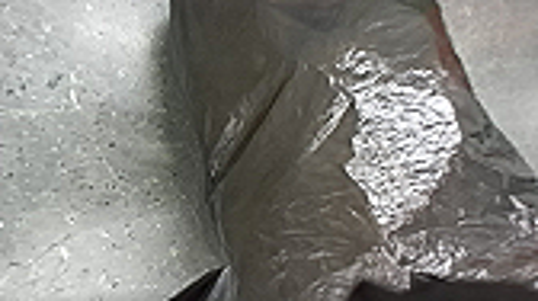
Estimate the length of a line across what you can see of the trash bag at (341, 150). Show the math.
True size ~ 20.7 cm
Endpoints: (206, 150), (513, 150)
Apparent size = 513 - 206 = 307 px
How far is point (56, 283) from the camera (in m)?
0.263
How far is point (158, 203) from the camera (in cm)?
30.5
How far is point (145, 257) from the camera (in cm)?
29.9
